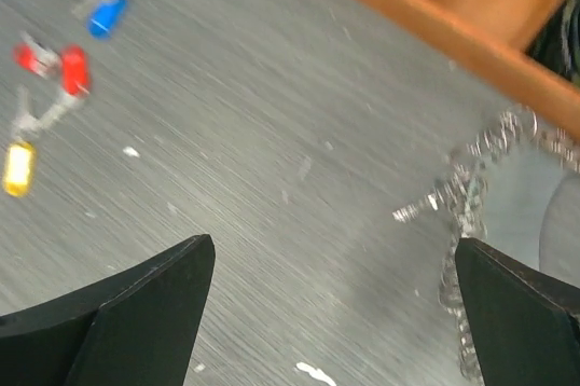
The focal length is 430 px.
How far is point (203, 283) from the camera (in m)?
0.14
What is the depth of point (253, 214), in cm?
32.6
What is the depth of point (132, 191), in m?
0.35
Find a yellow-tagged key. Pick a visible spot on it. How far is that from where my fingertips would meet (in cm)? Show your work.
Where the fingertips would meet: at (332, 246), depth ≈ 14.9 cm
Yellow-tagged key: at (19, 161), depth ≈ 37.1 cm
Forward = object depth - fingertip depth = 37.1 - 14.9 = 22.2 cm
Right of the fingertips ≈ -28.1 cm
Down from the fingertips ≈ -4.8 cm
Distance = √(forward² + right² + down²) = √(22.2² + (-28.1)² + (-4.8)²) = 36.1 cm
